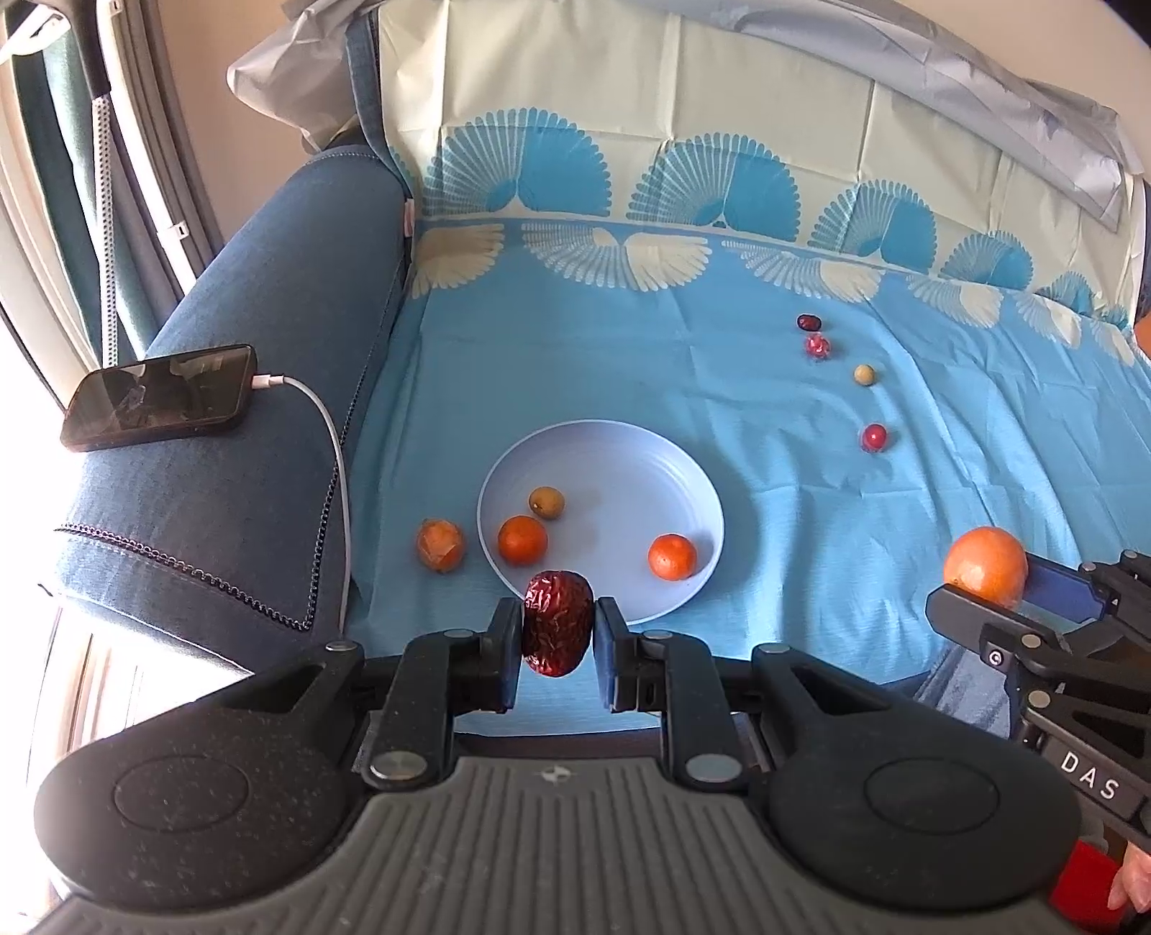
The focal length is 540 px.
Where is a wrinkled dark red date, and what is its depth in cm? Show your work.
Position in the image: (557, 622)
Edge pixels: (557, 677), (559, 571)
Apparent span = √((559 - 557)² + (677 - 571)²) = 106 px
True span ≈ 2.9 cm
Depth = focal length × true span / apparent span = 540 × 2.9 / 106 = 14.8 cm
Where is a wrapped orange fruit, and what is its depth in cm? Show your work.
Position in the image: (441, 546)
Edge pixels: (440, 519), (440, 572)
Apparent span = 572 - 519 = 53 px
True span ≈ 4.0 cm
Depth = focal length × true span / apparent span = 540 × 4.0 / 53 = 40.8 cm
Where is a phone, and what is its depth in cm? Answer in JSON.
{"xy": [160, 396], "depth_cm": 29.1}
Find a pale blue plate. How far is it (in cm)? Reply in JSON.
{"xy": [634, 468], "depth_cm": 47.1}
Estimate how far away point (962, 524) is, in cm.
44.0
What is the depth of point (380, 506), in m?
0.42
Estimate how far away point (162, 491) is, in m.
0.26
